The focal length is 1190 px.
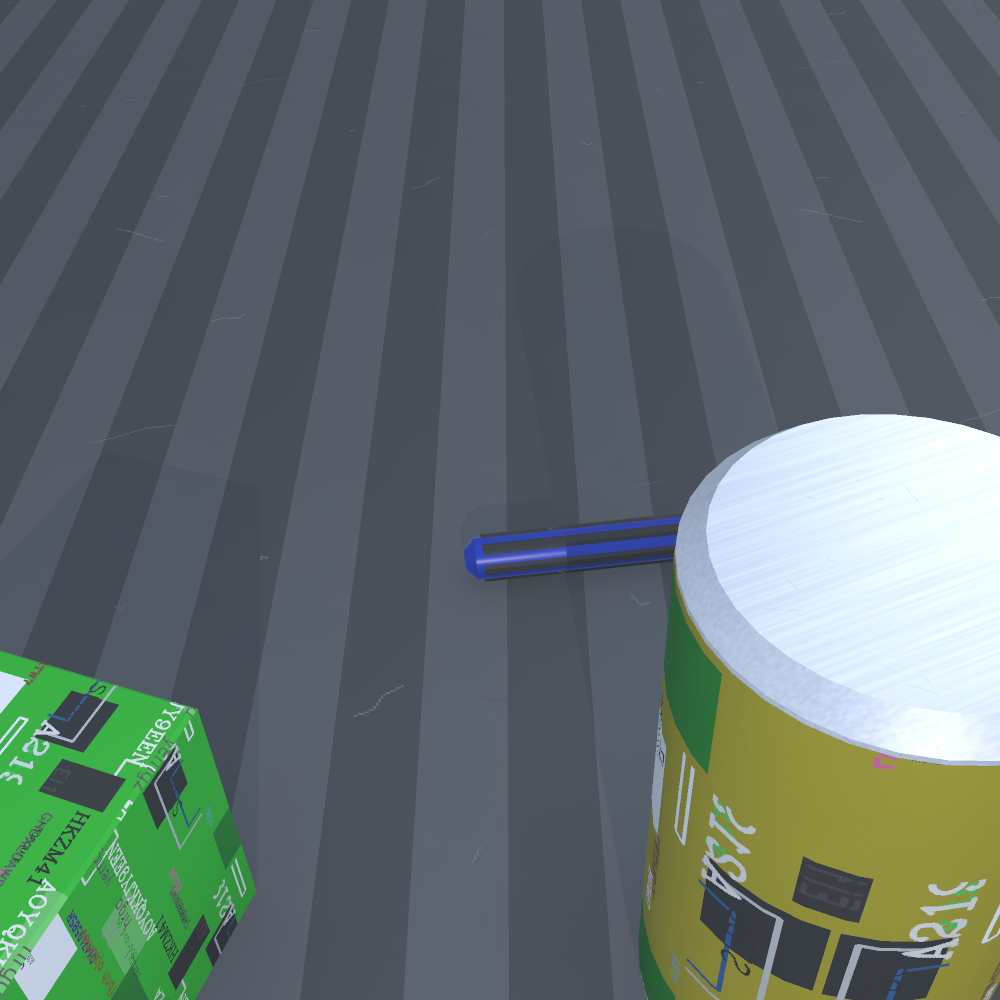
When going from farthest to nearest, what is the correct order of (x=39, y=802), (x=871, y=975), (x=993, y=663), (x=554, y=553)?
(x=554, y=553) → (x=39, y=802) → (x=871, y=975) → (x=993, y=663)

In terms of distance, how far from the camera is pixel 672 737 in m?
0.182

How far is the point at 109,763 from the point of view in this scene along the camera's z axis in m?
0.210

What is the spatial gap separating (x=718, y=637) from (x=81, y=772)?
118mm

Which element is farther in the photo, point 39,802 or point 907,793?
point 39,802

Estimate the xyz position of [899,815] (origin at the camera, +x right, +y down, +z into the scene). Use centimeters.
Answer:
(5.1, 4.0, 15.1)

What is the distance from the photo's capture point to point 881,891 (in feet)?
0.536

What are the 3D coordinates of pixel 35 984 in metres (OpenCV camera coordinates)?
(-0.073, 0.076, 0.188)

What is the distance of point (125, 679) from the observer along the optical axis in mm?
309

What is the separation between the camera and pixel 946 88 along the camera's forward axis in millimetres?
559

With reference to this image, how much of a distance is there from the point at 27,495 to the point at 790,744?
0.921 feet

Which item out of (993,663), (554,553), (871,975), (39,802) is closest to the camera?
(993,663)

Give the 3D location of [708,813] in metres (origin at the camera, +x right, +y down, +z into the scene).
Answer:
(0.031, 0.046, 0.177)

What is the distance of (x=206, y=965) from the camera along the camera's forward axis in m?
0.246

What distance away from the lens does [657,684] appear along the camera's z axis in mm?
302

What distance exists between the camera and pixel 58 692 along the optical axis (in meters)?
0.222

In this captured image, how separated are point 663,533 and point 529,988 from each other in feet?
0.420

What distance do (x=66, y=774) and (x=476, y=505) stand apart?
0.550ft

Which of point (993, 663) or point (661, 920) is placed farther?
point (661, 920)

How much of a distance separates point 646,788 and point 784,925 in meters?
0.102

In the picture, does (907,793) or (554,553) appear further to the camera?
(554,553)

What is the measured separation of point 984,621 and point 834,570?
0.020 meters

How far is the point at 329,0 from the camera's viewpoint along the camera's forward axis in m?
0.671
